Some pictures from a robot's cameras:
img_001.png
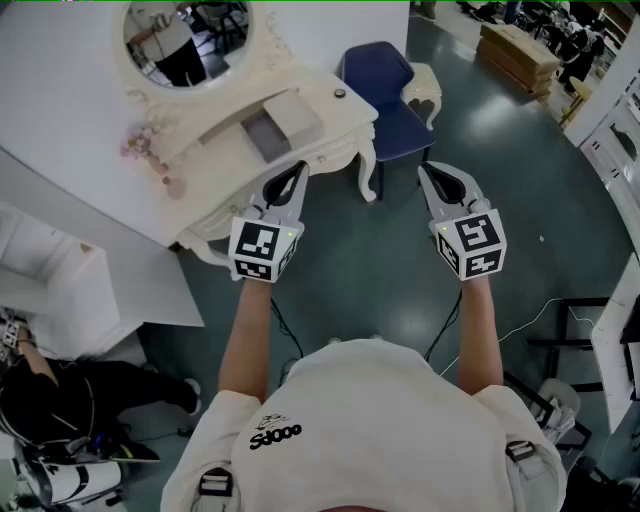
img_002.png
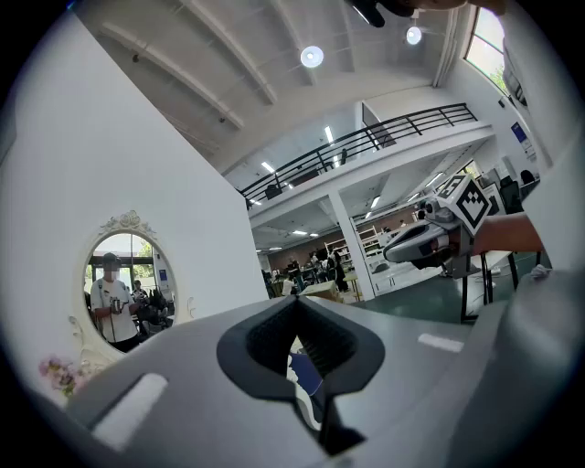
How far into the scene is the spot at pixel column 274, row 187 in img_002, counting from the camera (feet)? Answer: around 12.1 ft
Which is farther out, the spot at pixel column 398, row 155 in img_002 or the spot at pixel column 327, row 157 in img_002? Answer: the spot at pixel column 327, row 157 in img_002
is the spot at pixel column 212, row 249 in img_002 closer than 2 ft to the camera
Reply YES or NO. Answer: NO
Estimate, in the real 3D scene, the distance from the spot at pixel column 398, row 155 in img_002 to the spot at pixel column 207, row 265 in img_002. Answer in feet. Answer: around 11.8 ft
